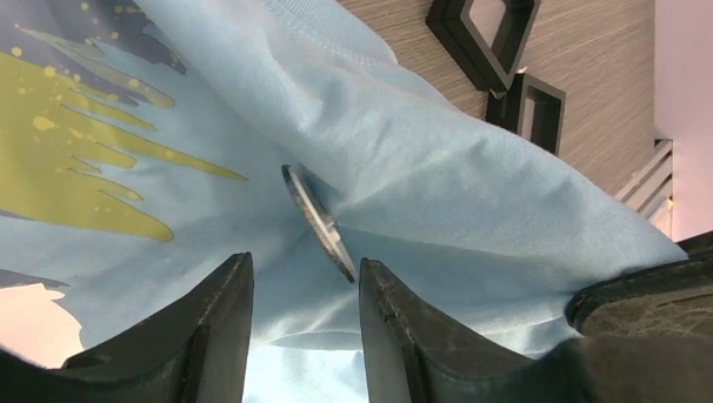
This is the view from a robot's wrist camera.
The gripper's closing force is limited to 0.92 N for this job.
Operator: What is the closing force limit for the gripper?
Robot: The closing force limit is 0.92 N.
Operator: Report the depth value at the spot at <445, 122>. Roughly is fine. Say it as you would aloud.
Robot: one hundred thirty-six millimetres
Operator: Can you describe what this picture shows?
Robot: Black gripper fingers are over a light blue fabric with a yellow-green splash print and a thin dark-edged object on it, with two black frames on a wood-look surface nearby.
Operator: Say the depth of the spot at <320, 223>. Roughly is fine. Say it as you would aloud.
Robot: one hundred forty-three millimetres
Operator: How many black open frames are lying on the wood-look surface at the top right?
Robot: There are two black open frames.
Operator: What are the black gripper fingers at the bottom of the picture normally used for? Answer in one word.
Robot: Grasping
Operator: How far back from the lens is the blue shirt at <426, 158>? Roughly is fine. Say it as you would aloud.
Robot: one hundred thirty-seven millimetres
